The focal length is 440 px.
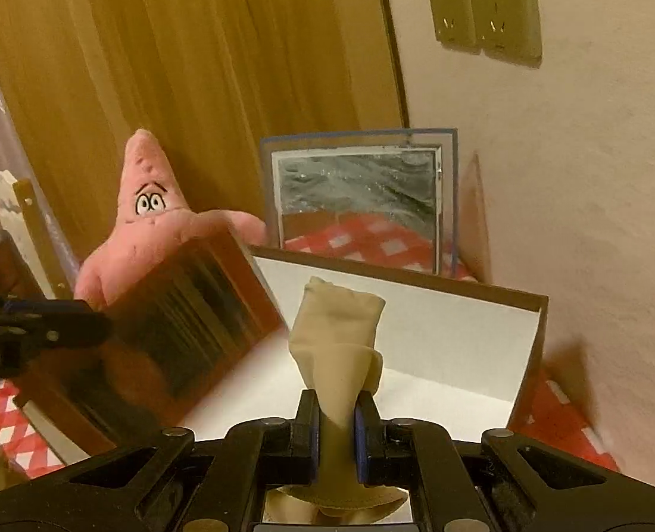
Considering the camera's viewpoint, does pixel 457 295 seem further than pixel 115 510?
Yes

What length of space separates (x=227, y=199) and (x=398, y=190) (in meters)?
0.259

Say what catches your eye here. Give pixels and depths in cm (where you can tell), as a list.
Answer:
- brown box (462, 336): 31.5 cm
- packet (194, 324)

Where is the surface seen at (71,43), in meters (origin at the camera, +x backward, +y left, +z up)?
(-0.433, 0.314, 0.279)

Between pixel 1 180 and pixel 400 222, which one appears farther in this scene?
pixel 1 180

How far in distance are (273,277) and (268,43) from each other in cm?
29.6

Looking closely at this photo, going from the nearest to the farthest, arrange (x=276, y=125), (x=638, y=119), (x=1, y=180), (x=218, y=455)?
1. (x=218, y=455)
2. (x=638, y=119)
3. (x=276, y=125)
4. (x=1, y=180)

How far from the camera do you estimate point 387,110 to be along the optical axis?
1.851ft

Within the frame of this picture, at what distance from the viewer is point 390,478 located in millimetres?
86

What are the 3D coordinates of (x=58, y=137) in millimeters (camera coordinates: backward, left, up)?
(-490, 350, 173)

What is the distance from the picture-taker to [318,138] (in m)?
0.452

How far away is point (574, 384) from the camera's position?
31.3cm

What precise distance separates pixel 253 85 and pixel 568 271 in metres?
0.415

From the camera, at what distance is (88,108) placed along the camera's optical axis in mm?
481

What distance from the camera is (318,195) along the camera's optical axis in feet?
1.530

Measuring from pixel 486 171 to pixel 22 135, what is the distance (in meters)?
0.567

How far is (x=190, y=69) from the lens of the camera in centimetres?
48.9

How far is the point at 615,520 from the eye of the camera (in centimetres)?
4.9
